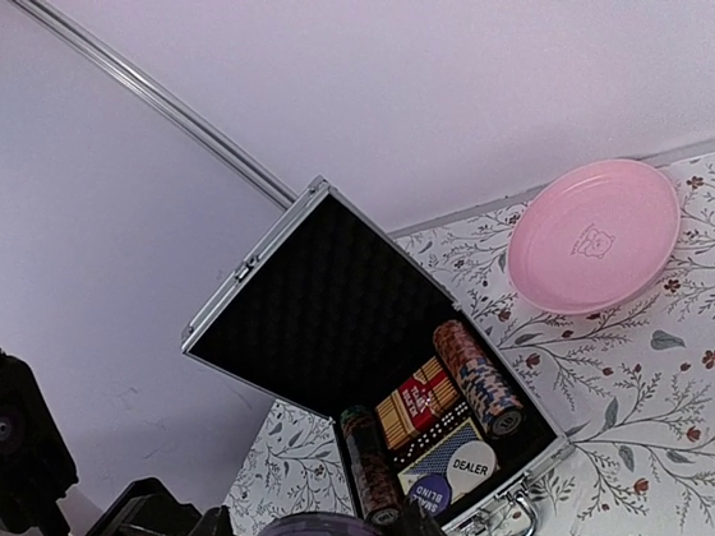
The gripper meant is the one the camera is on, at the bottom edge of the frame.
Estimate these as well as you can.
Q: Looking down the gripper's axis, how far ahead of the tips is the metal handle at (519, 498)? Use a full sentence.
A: The along-axis distance from the fingertips to the metal handle at (519, 498) works out to 0.128 metres.
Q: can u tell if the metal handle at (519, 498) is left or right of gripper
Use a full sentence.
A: The metal handle at (519, 498) is positioned to the gripper's right.
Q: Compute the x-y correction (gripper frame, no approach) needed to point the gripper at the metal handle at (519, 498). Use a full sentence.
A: It's 0.157 metres right and 0.164 metres down in the gripper's frame.
